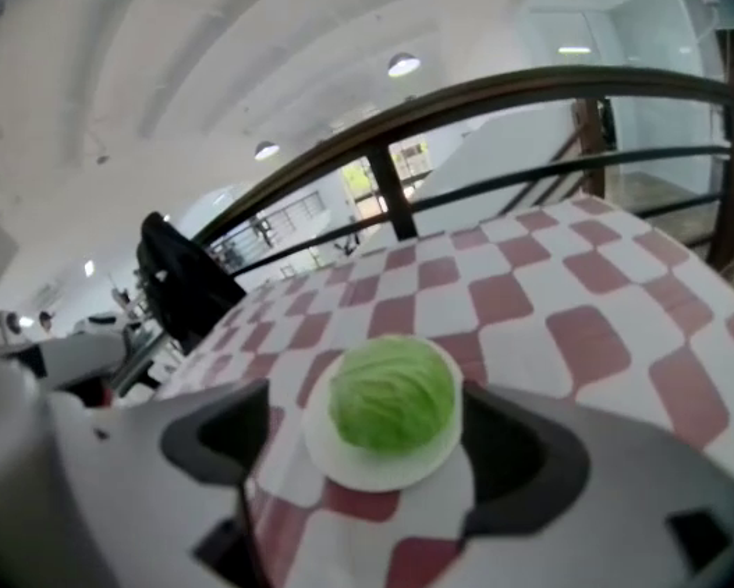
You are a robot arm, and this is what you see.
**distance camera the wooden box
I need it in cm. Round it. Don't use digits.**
Not in the image.

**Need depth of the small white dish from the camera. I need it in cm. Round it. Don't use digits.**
Fifteen centimetres.

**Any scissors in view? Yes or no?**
No.

